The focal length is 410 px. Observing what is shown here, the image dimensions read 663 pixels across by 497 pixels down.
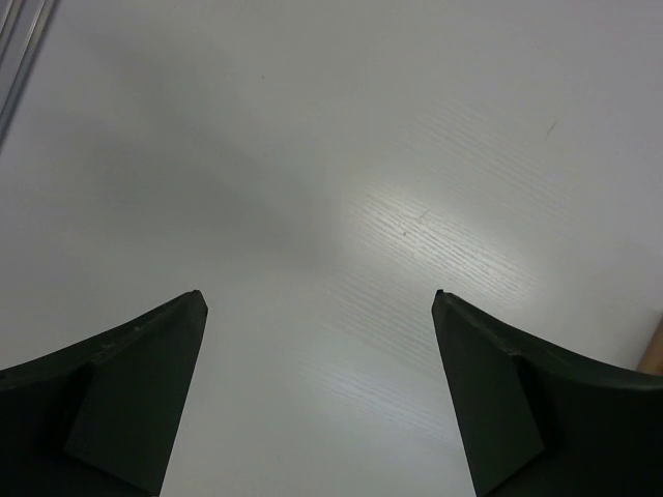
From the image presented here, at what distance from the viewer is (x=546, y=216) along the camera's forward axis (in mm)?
313

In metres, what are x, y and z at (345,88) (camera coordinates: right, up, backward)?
(0.007, 0.113, -0.285)

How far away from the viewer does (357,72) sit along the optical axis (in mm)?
283

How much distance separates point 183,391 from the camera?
0.127m

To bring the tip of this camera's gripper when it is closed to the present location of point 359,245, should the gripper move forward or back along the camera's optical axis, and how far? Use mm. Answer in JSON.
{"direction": "forward", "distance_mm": 158}

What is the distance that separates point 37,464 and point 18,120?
29.4 centimetres

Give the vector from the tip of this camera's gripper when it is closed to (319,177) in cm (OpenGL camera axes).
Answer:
(-0.5, 7.0, -14.6)

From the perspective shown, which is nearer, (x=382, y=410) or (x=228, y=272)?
(x=228, y=272)

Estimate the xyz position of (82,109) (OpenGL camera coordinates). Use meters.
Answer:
(-0.174, 0.096, -0.276)

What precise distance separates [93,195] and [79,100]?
0.064 meters

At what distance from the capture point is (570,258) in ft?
1.053

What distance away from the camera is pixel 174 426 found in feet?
0.394

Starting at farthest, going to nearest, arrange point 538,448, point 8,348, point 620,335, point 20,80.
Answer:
point 620,335 > point 8,348 > point 20,80 > point 538,448

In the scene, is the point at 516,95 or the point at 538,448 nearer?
the point at 538,448

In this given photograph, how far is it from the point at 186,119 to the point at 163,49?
4.8cm

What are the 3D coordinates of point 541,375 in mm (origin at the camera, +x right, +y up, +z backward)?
(37, -23, -72)

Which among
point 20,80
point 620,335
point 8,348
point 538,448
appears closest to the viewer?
point 538,448

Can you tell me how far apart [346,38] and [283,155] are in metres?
0.091

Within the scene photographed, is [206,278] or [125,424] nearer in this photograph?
[125,424]

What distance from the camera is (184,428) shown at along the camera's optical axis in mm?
326

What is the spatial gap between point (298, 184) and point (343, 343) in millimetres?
128

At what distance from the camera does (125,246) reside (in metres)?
0.295

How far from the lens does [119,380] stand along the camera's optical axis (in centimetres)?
9.0

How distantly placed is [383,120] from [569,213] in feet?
0.534

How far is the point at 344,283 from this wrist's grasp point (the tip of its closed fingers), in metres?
0.164

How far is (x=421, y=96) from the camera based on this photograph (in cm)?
28.9

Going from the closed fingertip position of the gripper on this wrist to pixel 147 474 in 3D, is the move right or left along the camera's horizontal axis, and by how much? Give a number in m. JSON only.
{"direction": "left", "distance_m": 0.041}
